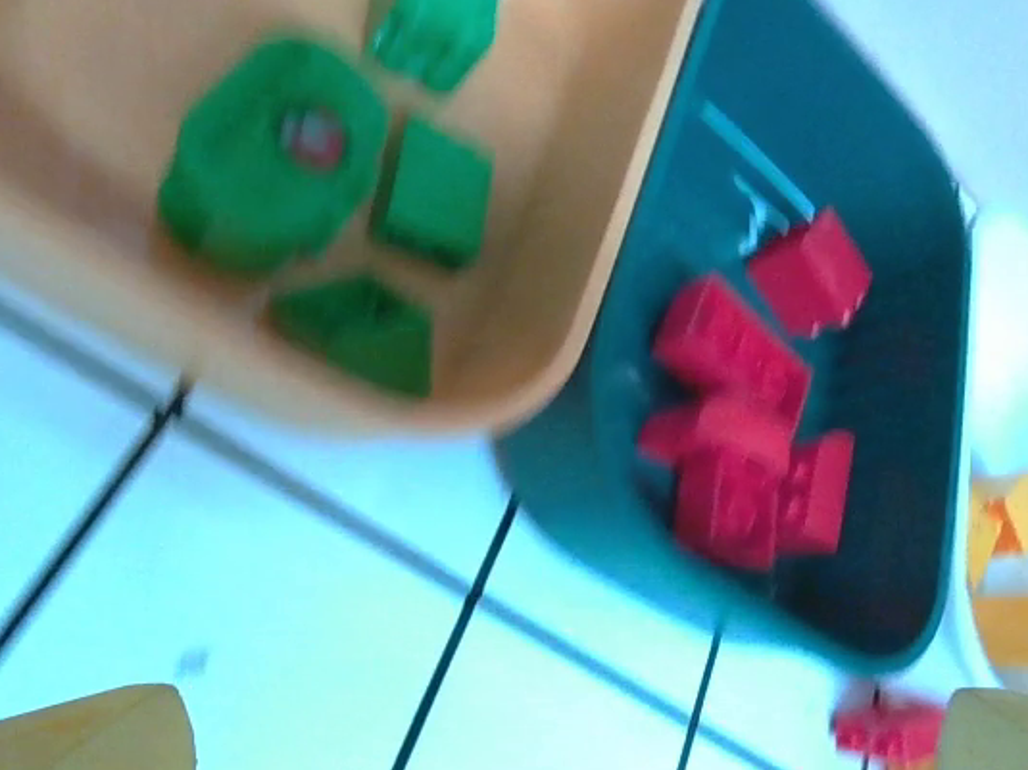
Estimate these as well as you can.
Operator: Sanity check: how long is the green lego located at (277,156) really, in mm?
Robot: 65 mm
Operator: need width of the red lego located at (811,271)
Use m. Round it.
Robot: 0.04 m
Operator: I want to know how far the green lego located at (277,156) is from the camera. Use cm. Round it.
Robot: 19 cm
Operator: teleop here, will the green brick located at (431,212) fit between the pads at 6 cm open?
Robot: Yep
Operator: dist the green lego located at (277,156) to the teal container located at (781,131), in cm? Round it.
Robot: 24 cm
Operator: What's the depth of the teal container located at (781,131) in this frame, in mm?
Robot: 338 mm
